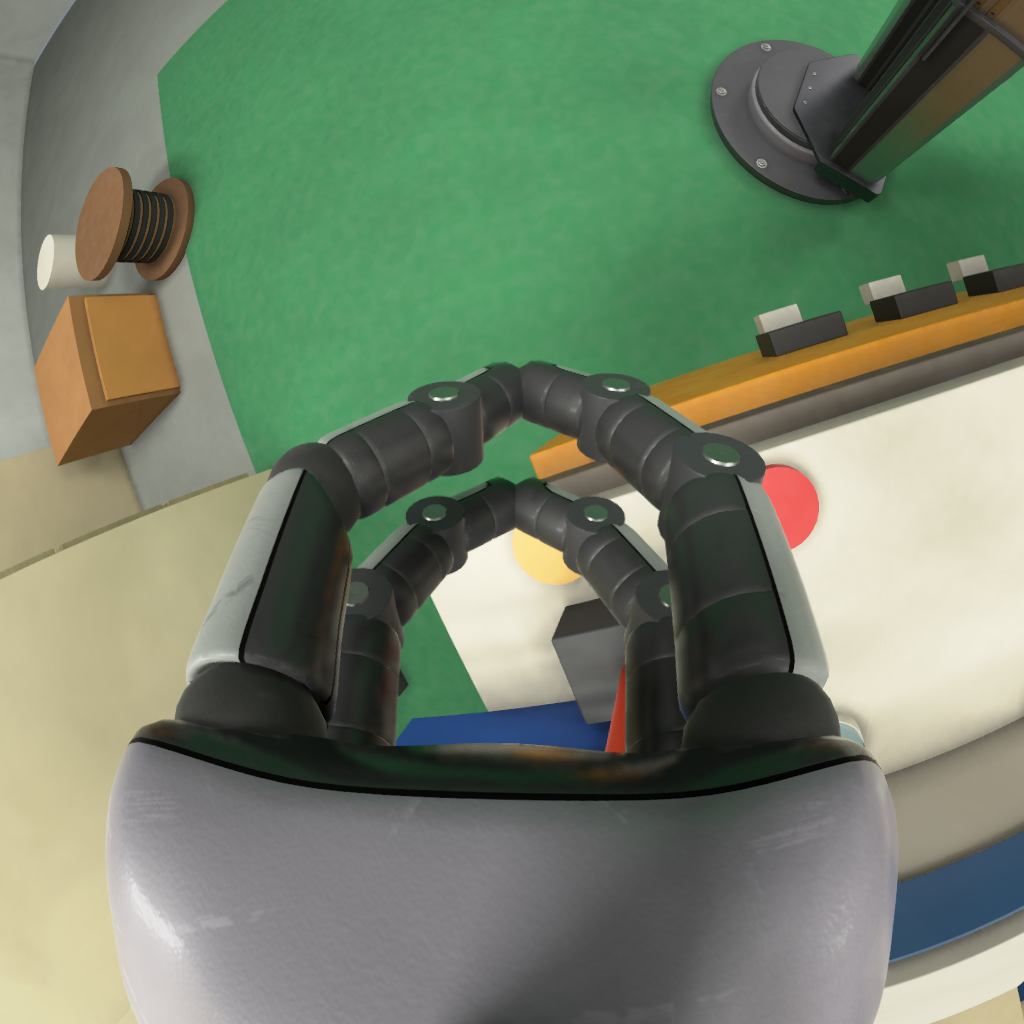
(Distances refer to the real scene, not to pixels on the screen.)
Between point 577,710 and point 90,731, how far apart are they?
975mm

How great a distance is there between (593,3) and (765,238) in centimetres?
83.2

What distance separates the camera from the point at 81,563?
72.7 cm

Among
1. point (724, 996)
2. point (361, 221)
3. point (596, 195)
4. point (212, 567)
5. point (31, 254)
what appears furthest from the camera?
point (31, 254)

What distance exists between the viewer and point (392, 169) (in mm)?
1076

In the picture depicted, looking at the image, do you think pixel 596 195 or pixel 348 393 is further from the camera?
pixel 348 393

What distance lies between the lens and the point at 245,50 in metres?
1.03

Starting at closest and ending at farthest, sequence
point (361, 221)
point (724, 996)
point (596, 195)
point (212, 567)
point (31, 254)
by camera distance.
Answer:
point (724, 996) < point (596, 195) < point (212, 567) < point (361, 221) < point (31, 254)

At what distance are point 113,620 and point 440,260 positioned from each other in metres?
1.17

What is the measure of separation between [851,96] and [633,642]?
1276 mm

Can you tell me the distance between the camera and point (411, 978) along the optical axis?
1.9cm

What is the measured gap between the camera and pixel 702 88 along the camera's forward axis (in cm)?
79.0

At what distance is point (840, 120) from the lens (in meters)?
0.61

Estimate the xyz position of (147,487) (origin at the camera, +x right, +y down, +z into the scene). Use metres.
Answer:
(-1.701, -0.114, 1.799)

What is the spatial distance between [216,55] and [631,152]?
5.957ft

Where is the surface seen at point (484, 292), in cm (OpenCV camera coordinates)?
(-6.9, -55.1, 112.3)

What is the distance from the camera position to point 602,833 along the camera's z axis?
2.8 cm

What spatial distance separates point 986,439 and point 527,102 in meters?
1.26

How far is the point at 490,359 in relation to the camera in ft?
3.85

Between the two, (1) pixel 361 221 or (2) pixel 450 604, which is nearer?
(2) pixel 450 604

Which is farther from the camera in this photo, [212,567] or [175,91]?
[175,91]

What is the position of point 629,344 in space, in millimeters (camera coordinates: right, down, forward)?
(276, -394, 1064)

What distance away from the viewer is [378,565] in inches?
4.38
